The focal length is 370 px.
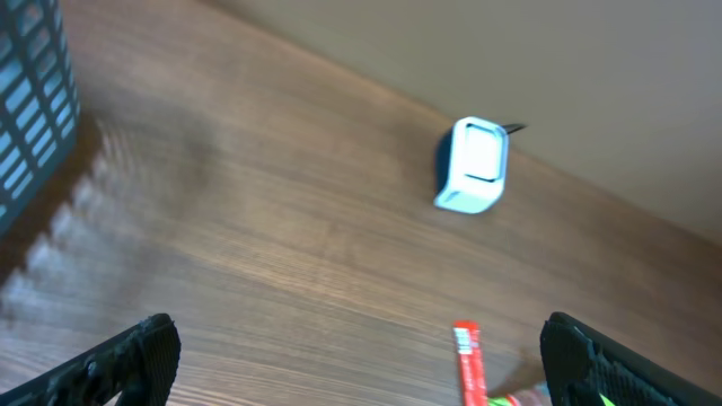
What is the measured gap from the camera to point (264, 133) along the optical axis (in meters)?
0.502

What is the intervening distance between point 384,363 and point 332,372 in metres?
0.065

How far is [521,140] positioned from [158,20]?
632 mm

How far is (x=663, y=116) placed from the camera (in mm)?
576

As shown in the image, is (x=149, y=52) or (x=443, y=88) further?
(x=443, y=88)

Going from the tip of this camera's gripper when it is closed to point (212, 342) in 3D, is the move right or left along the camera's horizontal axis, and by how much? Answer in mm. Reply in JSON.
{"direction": "left", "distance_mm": 154}

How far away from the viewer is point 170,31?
1.686ft

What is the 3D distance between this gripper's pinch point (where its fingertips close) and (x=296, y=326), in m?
0.343

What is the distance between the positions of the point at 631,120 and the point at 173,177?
694 millimetres

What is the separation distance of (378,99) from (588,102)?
337mm

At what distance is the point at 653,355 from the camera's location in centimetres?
60.7

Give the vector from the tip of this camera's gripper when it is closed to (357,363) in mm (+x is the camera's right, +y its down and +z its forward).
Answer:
(-5, 151, 326)

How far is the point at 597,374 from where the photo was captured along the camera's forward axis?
0.073 m

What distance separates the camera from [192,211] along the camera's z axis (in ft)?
1.386

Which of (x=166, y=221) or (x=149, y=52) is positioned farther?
(x=149, y=52)

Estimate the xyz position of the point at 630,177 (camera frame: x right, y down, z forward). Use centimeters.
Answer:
(52.5, -5.2, 71.1)

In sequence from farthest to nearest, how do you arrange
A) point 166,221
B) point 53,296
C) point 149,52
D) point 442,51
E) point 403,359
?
point 442,51
point 149,52
point 403,359
point 166,221
point 53,296

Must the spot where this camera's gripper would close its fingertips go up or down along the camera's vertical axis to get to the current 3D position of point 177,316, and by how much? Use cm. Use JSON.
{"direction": "down", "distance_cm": 8.2}

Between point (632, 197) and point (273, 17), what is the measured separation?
2.562 feet

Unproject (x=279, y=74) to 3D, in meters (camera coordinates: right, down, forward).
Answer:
(-0.126, -0.195, 0.553)

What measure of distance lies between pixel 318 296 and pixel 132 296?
194 millimetres

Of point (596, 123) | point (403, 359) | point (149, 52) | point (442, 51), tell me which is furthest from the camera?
point (596, 123)

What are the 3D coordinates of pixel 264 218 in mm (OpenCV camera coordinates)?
(-121, 18, 452)

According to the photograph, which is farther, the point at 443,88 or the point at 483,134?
the point at 443,88

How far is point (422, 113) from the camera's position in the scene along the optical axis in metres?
0.636

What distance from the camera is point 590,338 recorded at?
0.075 metres

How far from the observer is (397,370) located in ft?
1.430
